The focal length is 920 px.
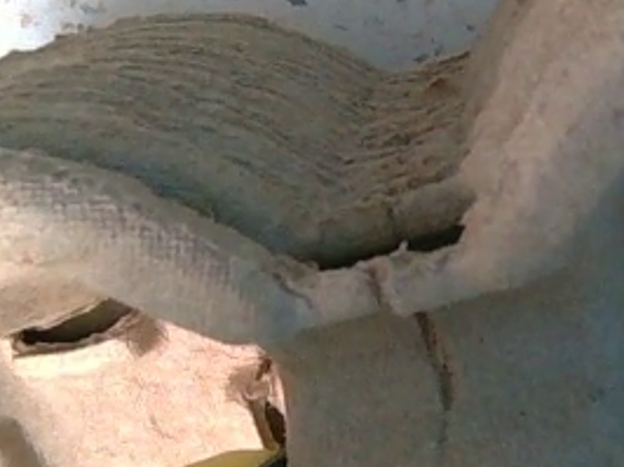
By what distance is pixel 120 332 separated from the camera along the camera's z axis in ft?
0.402

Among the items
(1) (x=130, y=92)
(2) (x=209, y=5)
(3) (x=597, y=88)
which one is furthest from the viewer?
(2) (x=209, y=5)

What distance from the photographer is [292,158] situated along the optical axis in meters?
0.090

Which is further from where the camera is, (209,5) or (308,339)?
(209,5)

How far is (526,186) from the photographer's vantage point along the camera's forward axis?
0.213 ft

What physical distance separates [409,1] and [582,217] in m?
0.104

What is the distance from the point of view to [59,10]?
0.175 m

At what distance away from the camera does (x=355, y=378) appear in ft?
0.260

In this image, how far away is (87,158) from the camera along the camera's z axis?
0.260 ft

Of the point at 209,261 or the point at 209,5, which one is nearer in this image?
the point at 209,261

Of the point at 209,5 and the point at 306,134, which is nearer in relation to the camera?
the point at 306,134

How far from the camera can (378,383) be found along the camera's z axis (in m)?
0.078

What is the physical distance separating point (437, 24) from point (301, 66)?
0.056 meters

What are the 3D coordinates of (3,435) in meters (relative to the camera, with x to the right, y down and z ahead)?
(-0.041, 0.027, 0.137)

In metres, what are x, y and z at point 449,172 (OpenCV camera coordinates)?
(0.011, -0.005, 0.075)

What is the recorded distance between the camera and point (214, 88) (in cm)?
9.8

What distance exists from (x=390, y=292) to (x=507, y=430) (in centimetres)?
1.4

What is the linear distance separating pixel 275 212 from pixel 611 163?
31 millimetres

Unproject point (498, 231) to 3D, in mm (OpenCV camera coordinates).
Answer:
(13, 0, 66)

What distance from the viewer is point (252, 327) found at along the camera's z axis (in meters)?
0.077

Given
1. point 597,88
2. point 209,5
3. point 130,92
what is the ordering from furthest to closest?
1. point 209,5
2. point 130,92
3. point 597,88

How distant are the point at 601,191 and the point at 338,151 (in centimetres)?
3.5
